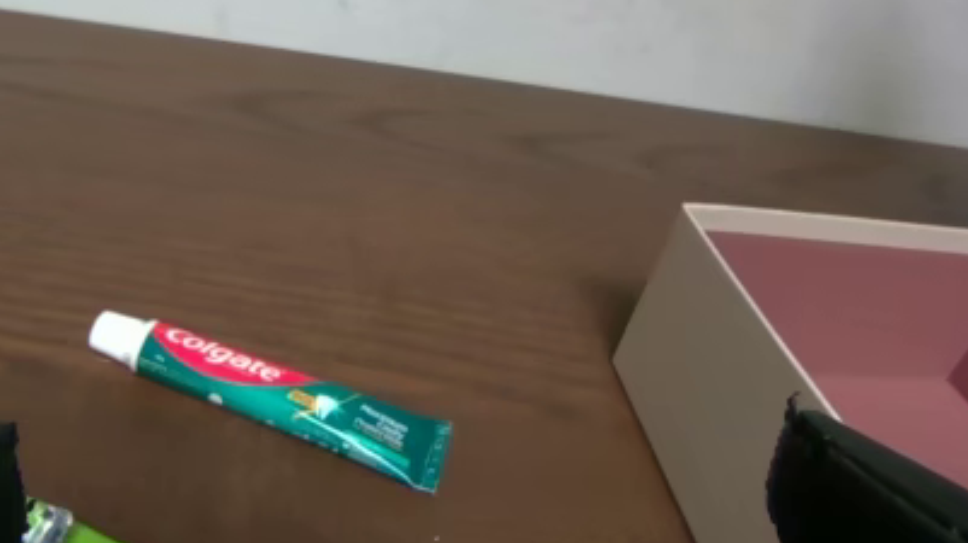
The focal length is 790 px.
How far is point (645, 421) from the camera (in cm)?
32.7
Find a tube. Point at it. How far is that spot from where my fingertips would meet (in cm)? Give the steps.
Where the fingertips would meet: at (375, 457), depth ≈ 9.5 cm
Tube: at (315, 409), depth ≈ 29.8 cm
Ahead = object depth - fingertip depth = 29.8 - 9.5 = 20.3 cm
Right of the fingertips ≈ -2.5 cm
Down from the fingertips ≈ 5.3 cm
Total distance = √(ahead² + right² + down²) = √(20.3² + (-2.5)² + 5.3²) = 21.1 cm
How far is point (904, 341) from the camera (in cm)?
38.4
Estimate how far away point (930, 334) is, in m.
0.381
